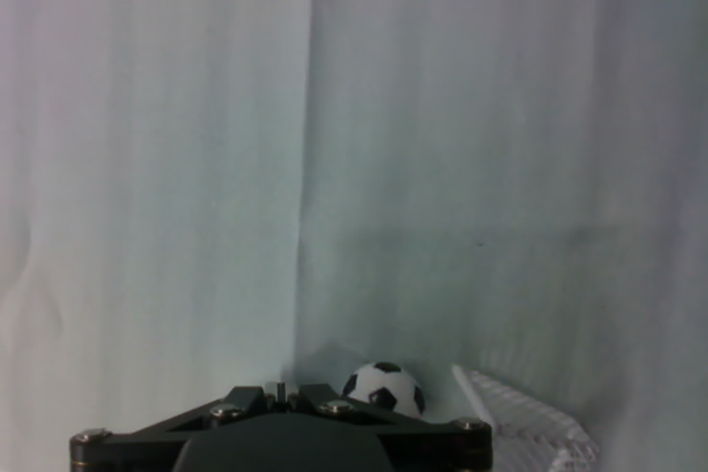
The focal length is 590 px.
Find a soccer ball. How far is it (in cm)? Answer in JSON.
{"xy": [380, 385], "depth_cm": 23.9}
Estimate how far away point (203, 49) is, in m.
0.24
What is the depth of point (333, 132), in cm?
24.4
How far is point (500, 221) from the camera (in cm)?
24.7
